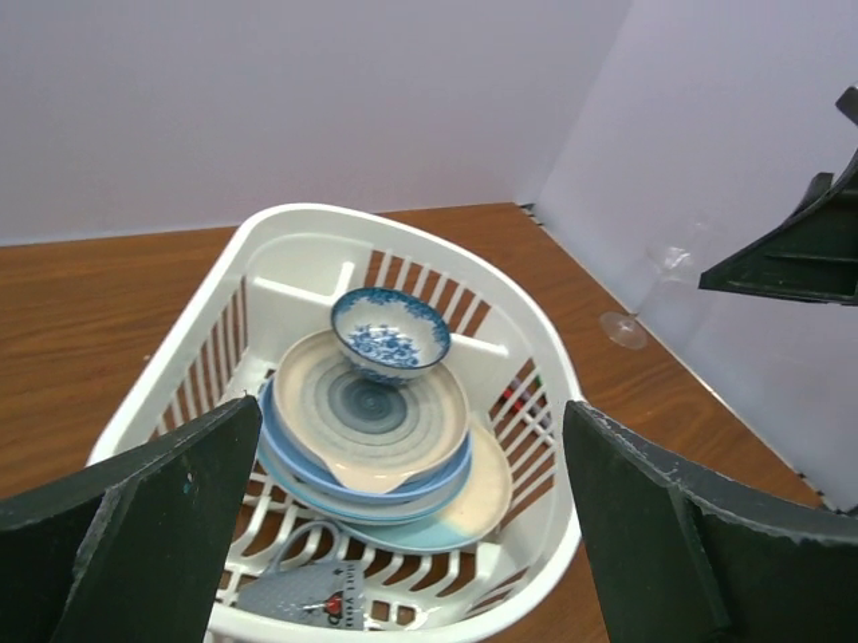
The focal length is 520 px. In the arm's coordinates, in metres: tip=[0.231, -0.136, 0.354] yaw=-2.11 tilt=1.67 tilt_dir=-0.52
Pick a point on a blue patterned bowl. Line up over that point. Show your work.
Blue patterned bowl: at (392, 335)
Going straight down, the gripper lands: below the image
Error right in the image: about 0.041 m
Error up in the image: about 0.311 m
Image right, in the arm's axes = (cos(yaw), sin(yaw)) = (cos(-2.11), sin(-2.11)) = (-0.513, -0.858)
Image up, in the arm's axes = (-sin(yaw), cos(yaw)) = (0.858, -0.513)
Move = error right * image right + error up * image up = 0.041 * (-0.513, -0.858) + 0.311 * (0.858, -0.513) = (0.246, -0.195) m
Goal = tip + move = (0.231, -0.136) + (0.246, -0.195) = (0.477, -0.331) m
Length of the move = sqrt(0.246^2 + (-0.195)^2) = 0.314 m
Lined up already (within 0.02 m)? 0.314 >= 0.02, so no
